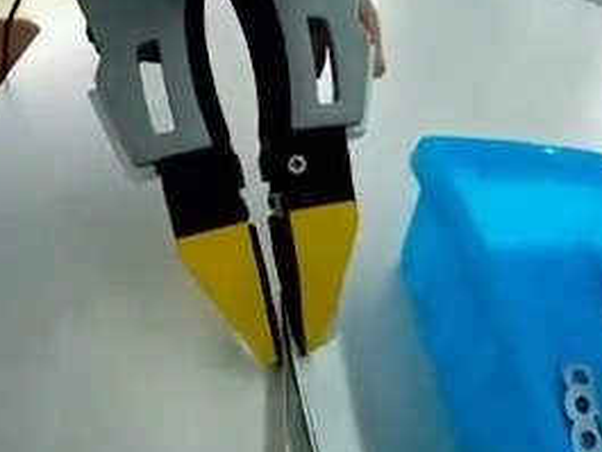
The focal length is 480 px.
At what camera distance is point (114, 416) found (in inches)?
5.12

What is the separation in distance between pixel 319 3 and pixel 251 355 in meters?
0.110

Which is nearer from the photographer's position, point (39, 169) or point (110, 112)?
point (110, 112)

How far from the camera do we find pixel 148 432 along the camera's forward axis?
0.128 metres

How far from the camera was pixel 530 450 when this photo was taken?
9.3 cm

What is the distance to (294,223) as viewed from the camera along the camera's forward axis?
0.441ft

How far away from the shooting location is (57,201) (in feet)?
0.646

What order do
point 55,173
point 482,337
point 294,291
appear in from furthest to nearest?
1. point 55,173
2. point 294,291
3. point 482,337

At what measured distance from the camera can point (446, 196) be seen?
13.5cm

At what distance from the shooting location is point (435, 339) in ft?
0.490

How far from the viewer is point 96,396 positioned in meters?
0.134

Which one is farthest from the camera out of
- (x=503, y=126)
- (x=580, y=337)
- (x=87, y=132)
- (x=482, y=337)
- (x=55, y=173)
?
(x=503, y=126)

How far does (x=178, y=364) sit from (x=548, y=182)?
15.0 centimetres

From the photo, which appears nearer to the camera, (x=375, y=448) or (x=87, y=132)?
(x=375, y=448)

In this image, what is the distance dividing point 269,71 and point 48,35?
319 millimetres

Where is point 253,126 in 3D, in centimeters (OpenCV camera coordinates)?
(-2.5, -5.2, 24.6)

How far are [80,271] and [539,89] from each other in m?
0.334

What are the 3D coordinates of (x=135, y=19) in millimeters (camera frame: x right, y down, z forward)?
(-44, -58, 117)

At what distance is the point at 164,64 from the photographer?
12.1 cm

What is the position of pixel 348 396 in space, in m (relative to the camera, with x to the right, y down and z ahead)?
(0.015, 0.053, 0.142)

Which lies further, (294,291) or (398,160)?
(398,160)

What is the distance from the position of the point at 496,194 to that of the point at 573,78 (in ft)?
0.952

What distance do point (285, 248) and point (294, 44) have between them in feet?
0.193
